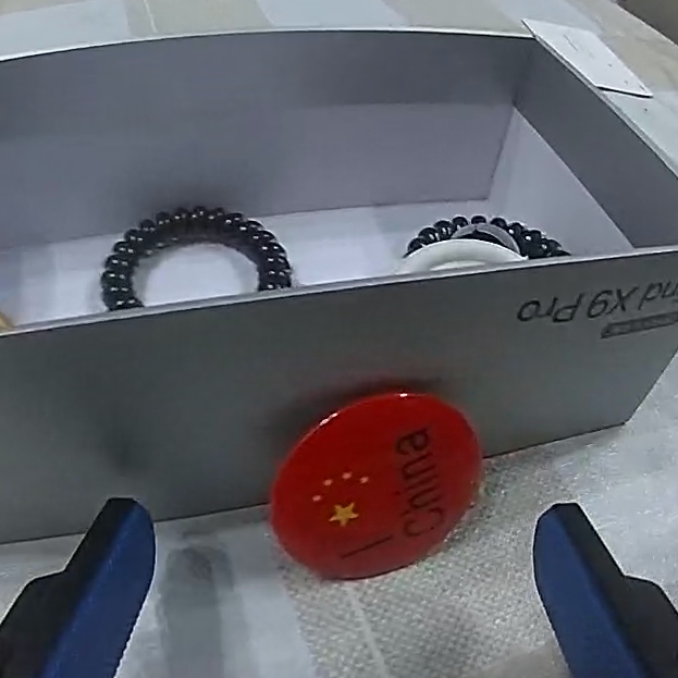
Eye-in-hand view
**Can the hand, opened 2 centimetres, get around the red round badge at column 384, row 472? Reply YES or NO.**
NO

